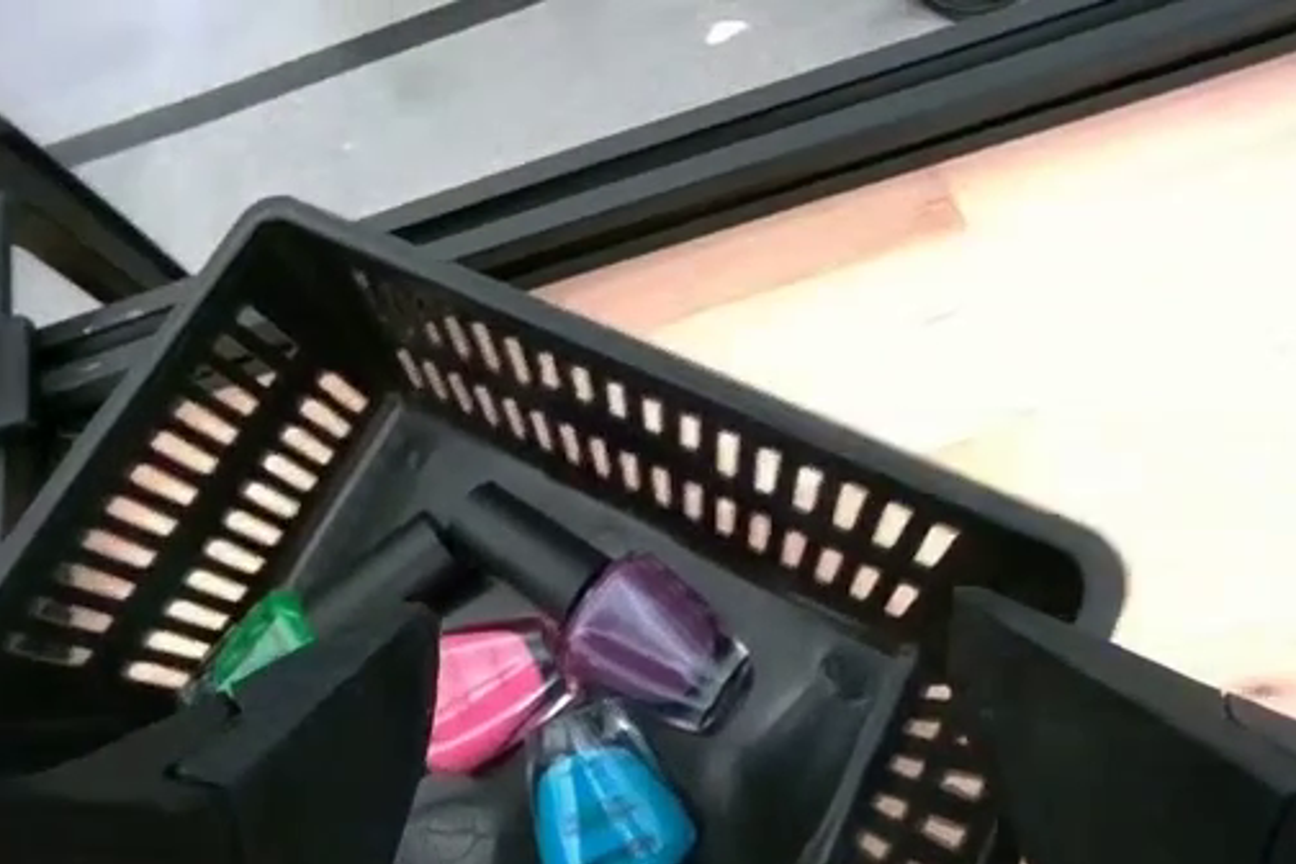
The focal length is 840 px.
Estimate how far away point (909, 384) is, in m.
0.171
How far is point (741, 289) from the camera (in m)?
0.185
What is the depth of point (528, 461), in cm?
17.6
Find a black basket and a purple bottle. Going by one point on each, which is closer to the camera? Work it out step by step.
Black basket: pixel (345, 356), depth: about 17.7 cm
Purple bottle: pixel (649, 651), depth: about 14.4 cm
Compare the depths: 14.4 < 17.7
Closer to the camera: purple bottle
